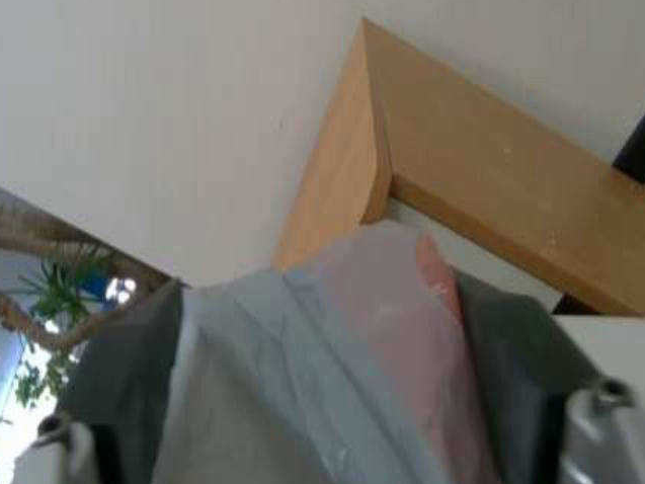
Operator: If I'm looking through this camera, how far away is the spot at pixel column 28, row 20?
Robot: 65.2 centimeters
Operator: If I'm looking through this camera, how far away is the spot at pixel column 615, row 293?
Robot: 39.3 centimeters
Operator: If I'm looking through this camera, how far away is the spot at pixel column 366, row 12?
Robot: 64.7 centimeters
